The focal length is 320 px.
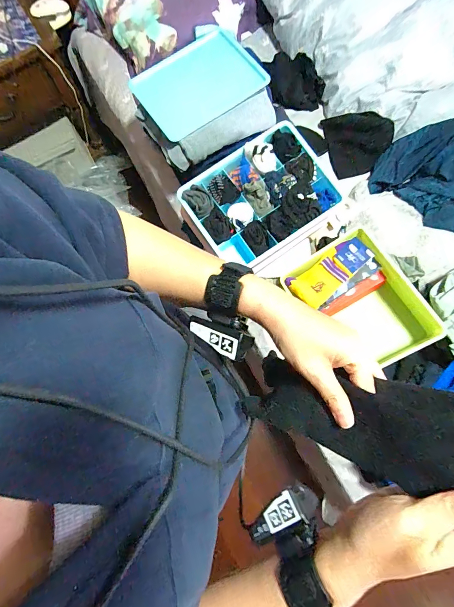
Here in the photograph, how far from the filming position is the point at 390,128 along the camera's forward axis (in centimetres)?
90.1

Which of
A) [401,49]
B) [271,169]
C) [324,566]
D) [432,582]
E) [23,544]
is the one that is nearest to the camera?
[23,544]

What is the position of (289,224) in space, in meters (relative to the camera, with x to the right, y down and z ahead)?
(0.137, -0.171, 0.686)

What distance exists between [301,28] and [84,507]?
1.247m

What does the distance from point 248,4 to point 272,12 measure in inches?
3.57

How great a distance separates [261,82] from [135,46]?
0.515 m

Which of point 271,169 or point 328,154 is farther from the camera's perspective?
point 328,154

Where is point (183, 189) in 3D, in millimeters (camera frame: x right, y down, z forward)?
(-97, -255, 710)

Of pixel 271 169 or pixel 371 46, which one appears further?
pixel 371 46

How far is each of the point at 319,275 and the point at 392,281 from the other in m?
0.163

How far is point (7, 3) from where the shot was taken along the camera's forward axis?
39.62 inches

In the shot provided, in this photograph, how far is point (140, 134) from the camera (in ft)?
3.471

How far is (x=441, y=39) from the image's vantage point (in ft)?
2.916

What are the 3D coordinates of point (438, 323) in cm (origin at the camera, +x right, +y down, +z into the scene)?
(44.3, 4.2, 66.1)

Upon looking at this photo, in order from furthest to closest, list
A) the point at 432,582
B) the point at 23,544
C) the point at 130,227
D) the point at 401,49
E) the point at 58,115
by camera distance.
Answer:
the point at 432,582, the point at 58,115, the point at 401,49, the point at 130,227, the point at 23,544

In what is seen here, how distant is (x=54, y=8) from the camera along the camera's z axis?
1.018 meters

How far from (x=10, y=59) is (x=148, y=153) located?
0.482 meters

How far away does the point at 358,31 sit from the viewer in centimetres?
89.8

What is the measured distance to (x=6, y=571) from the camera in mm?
154

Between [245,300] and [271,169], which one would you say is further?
[271,169]

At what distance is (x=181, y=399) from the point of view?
0.252m

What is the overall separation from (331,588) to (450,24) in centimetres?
131.0

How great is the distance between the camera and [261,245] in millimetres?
690
